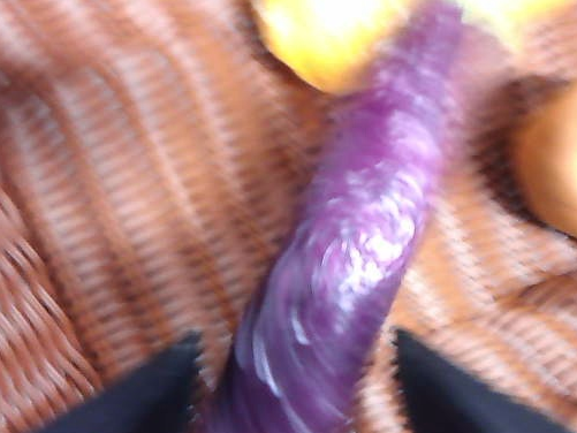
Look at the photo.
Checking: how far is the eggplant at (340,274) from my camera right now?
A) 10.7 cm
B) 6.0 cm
A
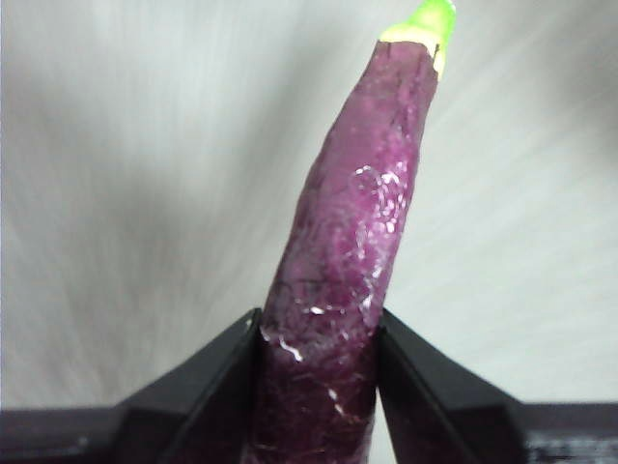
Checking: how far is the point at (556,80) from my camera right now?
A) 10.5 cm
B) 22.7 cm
B
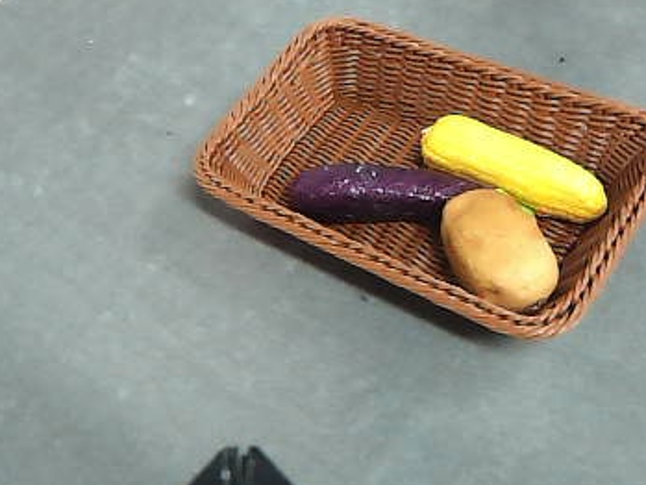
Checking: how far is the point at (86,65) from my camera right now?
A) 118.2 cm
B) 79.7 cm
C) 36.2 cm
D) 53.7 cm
B
